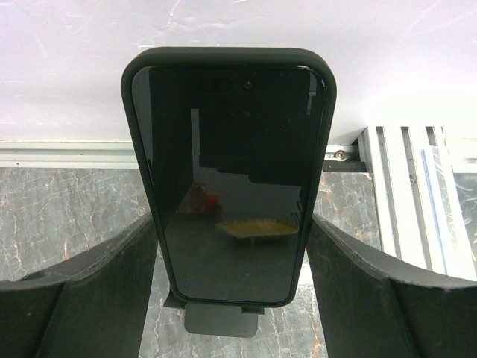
how wide would u say the phone is
Answer in cm. Just the number.
7

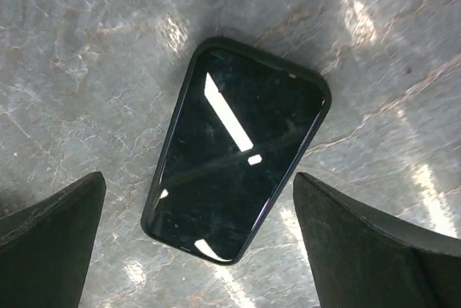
how wide would u say the black phone is
Answer in cm. Just the number.
8

